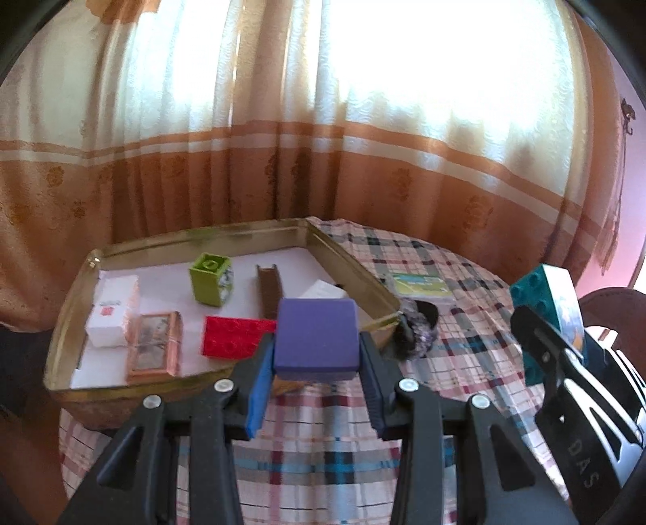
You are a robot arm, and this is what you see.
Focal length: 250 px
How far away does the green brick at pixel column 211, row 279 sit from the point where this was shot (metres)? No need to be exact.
0.21 metres

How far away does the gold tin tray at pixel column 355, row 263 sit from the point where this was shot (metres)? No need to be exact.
0.25 metres

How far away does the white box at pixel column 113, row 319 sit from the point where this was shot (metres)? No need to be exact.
0.15 metres

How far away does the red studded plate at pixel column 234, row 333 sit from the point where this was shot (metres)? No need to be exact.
0.17 metres

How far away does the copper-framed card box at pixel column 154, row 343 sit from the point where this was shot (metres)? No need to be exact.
0.16 metres

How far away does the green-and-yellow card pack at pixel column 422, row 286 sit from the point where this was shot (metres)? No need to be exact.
0.27 metres

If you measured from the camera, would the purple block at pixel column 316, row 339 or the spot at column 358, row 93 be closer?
the purple block at pixel column 316, row 339

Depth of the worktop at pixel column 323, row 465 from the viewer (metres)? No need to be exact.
0.13 metres

